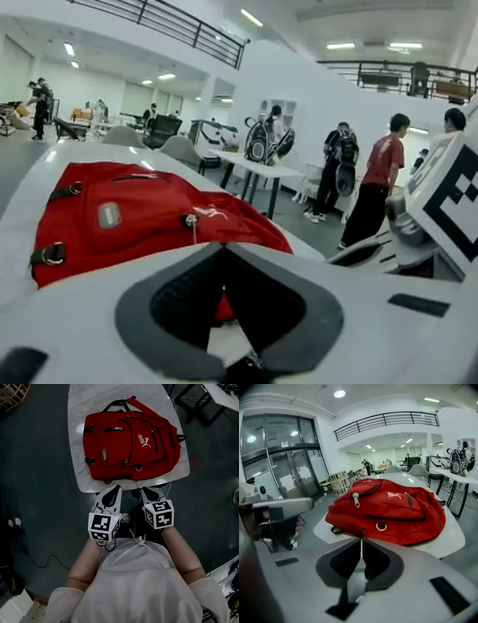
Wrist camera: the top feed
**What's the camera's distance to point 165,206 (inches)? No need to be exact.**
9

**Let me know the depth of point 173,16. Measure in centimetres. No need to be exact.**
295

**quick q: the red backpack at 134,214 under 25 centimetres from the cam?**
yes

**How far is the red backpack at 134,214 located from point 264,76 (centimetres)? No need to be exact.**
481

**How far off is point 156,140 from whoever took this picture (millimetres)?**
2868

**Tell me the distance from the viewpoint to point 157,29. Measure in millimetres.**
2989

